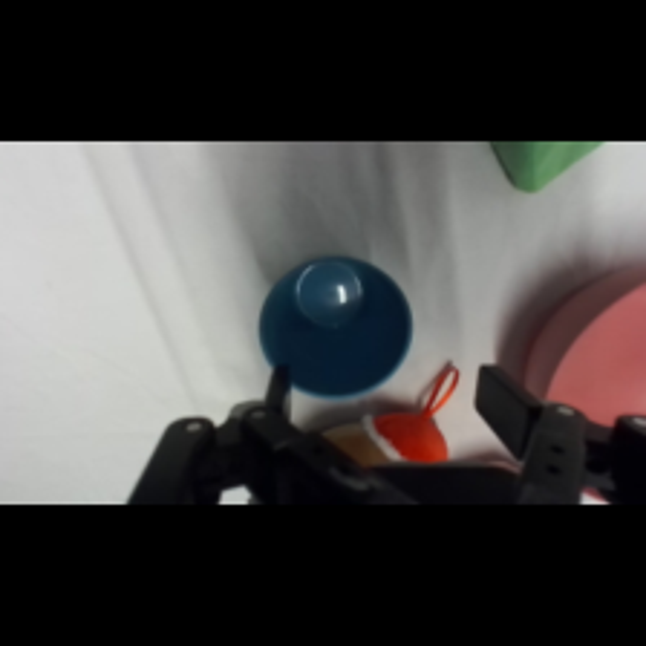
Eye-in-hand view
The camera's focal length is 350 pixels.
How far is pixel (592,387) from where the picture was taken?
1: 27.0 centimetres 2: 100.5 centimetres 3: 41.9 centimetres 4: 64.9 centimetres

1: 27.0 centimetres

How far is pixel (520,410) from where the picture was taken?
1: 11.8 centimetres 2: 6.2 centimetres

1: 11.8 centimetres

How far is pixel (36,422) from where the picture was taken?
1: 14.0 centimetres 2: 29.5 centimetres 3: 6.6 centimetres 4: 3.1 centimetres

2: 29.5 centimetres

How far is pixel (454,341) from where the picture was taken?
1: 26.4 centimetres 2: 18.6 centimetres 3: 13.1 centimetres 4: 9.2 centimetres

1: 26.4 centimetres

